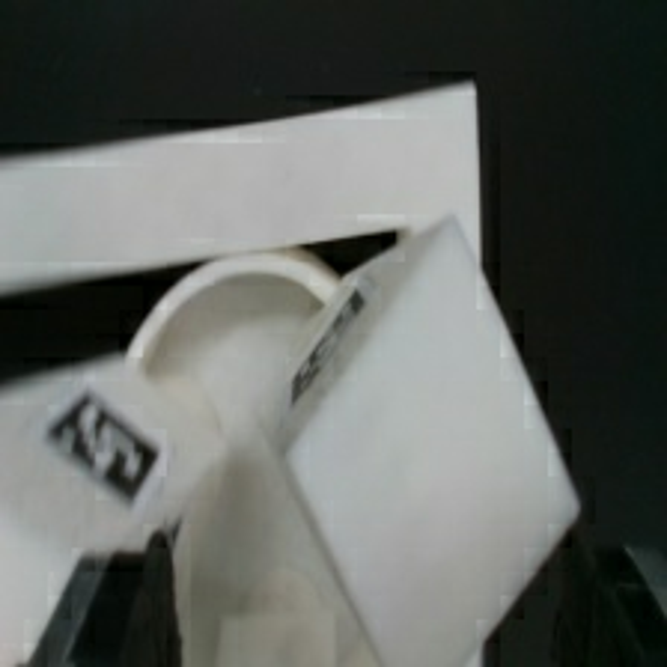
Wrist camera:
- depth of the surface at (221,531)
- roughly 6.7 in
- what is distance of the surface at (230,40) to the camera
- roughly 6.2 in
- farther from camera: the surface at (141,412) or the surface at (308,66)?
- the surface at (308,66)
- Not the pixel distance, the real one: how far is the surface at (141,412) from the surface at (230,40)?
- roughly 2.9 in
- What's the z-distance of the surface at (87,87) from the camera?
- roughly 6.2 in
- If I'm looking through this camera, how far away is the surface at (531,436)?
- roughly 3.1 in
